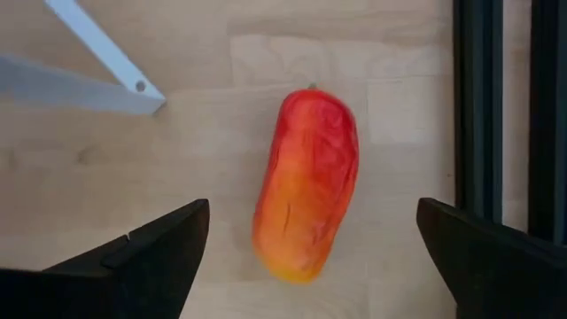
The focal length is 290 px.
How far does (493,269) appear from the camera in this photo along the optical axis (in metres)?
0.071

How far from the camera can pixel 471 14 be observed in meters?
0.186

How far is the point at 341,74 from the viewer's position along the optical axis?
0.201 m

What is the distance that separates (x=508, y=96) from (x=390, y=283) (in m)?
0.162

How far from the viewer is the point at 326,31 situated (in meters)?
0.199

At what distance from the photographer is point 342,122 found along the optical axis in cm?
16.2

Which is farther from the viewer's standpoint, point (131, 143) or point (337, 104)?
point (131, 143)

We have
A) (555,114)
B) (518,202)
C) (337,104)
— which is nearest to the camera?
(337,104)

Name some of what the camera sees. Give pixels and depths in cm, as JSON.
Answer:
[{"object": "red-orange elongated fruit", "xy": [307, 183], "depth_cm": 15.8}]

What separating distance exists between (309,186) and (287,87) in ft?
0.261

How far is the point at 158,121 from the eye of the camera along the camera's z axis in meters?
0.201

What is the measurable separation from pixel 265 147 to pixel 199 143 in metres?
0.047

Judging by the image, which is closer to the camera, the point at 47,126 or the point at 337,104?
the point at 337,104

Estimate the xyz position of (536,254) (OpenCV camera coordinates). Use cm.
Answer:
(5.5, 2.1, 6.2)

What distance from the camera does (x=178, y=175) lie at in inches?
8.05

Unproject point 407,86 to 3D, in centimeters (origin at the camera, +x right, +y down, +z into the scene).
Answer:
(8.8, -5.3, 20.3)

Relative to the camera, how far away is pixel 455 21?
0.194 metres

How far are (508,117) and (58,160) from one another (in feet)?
1.067
